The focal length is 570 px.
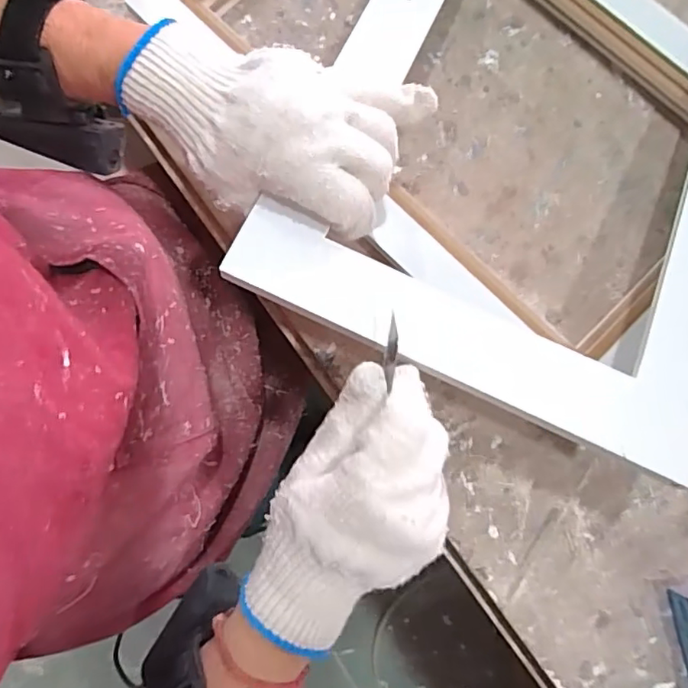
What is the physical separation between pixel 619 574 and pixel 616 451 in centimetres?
11.9

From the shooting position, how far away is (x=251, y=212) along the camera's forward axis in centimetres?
29.7

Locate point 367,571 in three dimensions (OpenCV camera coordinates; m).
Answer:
(0.010, 0.102, 0.266)

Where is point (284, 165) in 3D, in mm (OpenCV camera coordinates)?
(-29, -86, 268)

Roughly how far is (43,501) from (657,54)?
44.2cm

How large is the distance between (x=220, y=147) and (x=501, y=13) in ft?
0.879

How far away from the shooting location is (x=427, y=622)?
3.632ft

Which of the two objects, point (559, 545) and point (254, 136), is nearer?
point (254, 136)

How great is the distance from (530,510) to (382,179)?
0.738ft

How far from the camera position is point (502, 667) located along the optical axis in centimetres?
110.3

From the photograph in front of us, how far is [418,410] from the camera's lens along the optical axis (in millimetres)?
268

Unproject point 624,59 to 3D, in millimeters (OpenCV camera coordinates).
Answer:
(196, -201, 398)

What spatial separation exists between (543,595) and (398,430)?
185 mm

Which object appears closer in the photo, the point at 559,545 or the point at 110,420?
the point at 110,420

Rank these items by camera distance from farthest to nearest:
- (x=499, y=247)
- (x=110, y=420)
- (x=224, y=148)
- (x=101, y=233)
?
(x=499, y=247), (x=101, y=233), (x=224, y=148), (x=110, y=420)

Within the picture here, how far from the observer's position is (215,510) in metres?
0.394

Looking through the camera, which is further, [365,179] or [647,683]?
[647,683]

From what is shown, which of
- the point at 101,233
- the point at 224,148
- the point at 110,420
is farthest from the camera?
the point at 101,233

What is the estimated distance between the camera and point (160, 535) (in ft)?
1.146

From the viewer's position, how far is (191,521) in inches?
14.65

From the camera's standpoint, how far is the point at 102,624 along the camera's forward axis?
348 millimetres

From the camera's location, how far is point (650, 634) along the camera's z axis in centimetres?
36.1

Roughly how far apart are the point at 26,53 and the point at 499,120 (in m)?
0.301
